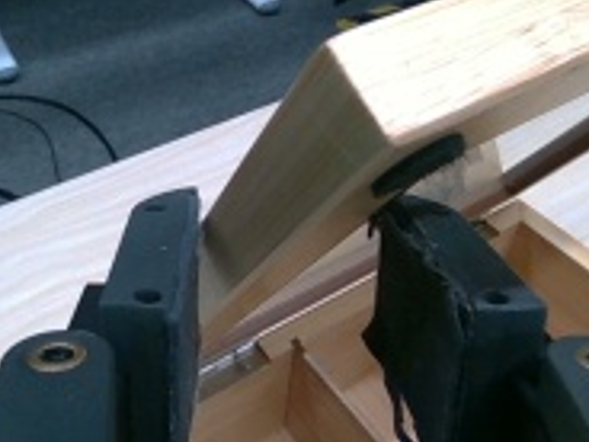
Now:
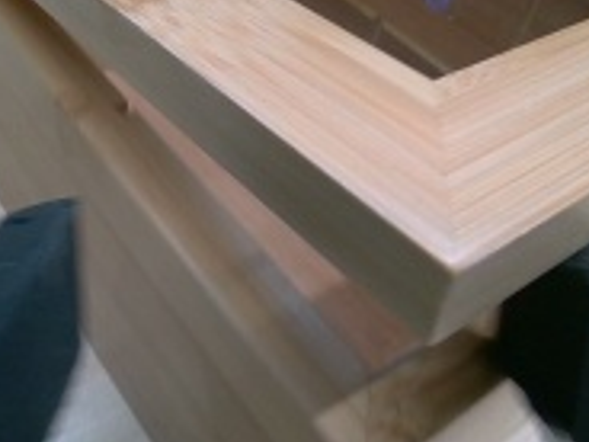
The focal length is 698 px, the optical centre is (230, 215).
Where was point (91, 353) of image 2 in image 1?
out of view
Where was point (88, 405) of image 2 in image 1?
out of view
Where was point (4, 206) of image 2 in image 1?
out of view
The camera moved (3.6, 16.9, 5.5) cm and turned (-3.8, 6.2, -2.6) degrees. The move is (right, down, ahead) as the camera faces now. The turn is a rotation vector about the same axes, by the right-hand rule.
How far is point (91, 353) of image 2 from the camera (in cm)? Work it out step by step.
Match in image 1: out of view, so can't triangulate
Depth by eye ≈ 18.0 cm
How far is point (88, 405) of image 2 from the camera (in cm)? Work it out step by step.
Match in image 1: out of view, so can't triangulate
Depth by eye ≈ 17.1 cm
